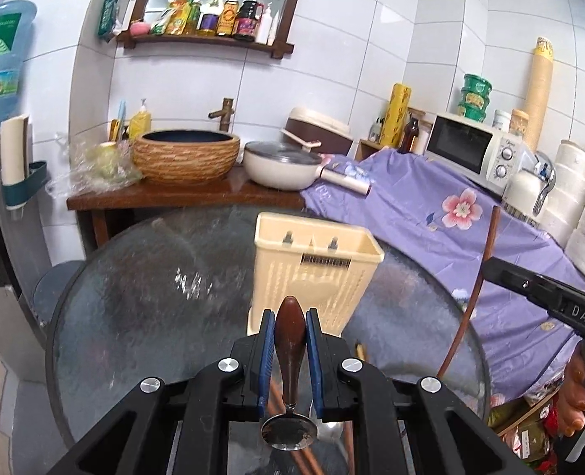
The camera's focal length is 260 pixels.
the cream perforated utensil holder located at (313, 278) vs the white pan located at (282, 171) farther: white pan
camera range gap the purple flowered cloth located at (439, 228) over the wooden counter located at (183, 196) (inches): 5
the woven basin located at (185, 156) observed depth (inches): 27
